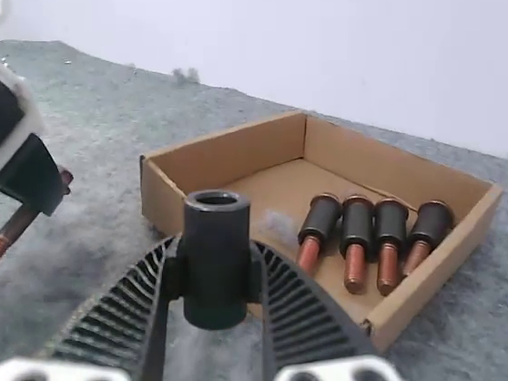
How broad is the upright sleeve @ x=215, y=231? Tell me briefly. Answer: Somewhere near 18 mm.
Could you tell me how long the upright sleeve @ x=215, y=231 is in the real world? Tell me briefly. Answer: Best guess, 38 mm.
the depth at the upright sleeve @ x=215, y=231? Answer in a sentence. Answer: I'd estimate 108 mm.
